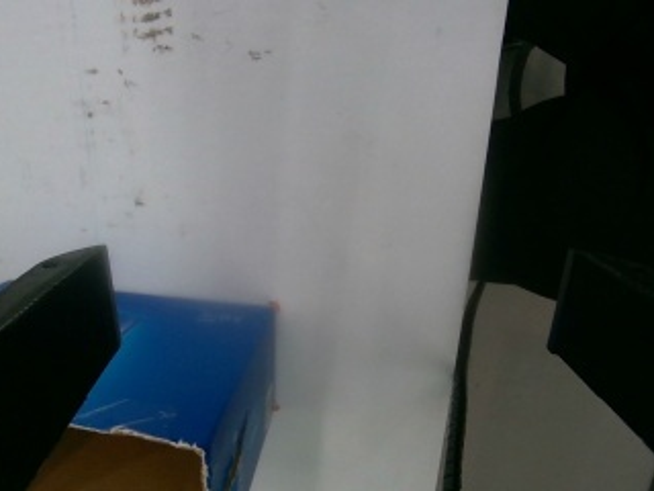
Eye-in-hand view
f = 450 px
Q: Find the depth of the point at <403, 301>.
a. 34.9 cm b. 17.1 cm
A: a
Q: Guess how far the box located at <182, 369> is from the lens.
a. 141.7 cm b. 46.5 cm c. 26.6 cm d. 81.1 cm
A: c
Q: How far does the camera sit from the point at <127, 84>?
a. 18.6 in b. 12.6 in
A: b
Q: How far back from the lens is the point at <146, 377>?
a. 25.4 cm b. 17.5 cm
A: a
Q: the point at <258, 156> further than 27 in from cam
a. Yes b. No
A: b
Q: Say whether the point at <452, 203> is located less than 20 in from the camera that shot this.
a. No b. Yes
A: b
